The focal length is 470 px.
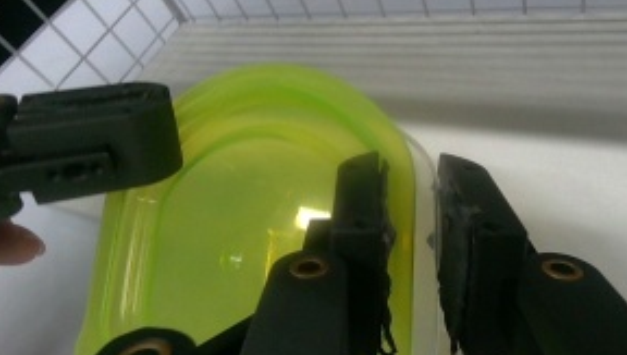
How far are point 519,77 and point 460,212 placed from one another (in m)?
0.141

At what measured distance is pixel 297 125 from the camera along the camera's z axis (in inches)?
5.22

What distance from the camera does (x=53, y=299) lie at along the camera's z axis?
0.819 ft

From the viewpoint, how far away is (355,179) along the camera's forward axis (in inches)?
3.72

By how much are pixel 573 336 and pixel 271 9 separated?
28.3cm

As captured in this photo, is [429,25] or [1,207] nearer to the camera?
[1,207]

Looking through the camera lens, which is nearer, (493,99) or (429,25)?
(493,99)

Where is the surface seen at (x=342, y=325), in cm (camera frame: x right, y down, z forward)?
(0.4, 1.9, 6.0)

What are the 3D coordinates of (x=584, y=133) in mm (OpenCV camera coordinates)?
(102, -16, 169)

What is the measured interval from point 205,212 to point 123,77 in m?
0.256

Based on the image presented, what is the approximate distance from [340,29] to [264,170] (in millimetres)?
161

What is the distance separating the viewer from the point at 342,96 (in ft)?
0.409

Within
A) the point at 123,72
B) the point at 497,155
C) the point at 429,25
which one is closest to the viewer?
the point at 497,155

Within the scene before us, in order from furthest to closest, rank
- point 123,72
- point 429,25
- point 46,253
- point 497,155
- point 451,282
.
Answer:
point 123,72
point 46,253
point 429,25
point 497,155
point 451,282

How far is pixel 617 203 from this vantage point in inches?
5.86

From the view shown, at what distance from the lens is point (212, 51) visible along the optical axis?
0.308m

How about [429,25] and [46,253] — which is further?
[46,253]

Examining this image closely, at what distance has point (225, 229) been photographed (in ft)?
0.451

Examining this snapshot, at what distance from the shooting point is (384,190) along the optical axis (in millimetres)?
94

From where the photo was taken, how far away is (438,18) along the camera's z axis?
242mm

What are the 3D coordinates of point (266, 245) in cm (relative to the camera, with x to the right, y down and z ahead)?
(-1.2, 1.8, 13.0)

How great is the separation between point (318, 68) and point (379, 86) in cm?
4.3

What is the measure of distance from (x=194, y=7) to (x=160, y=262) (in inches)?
10.10
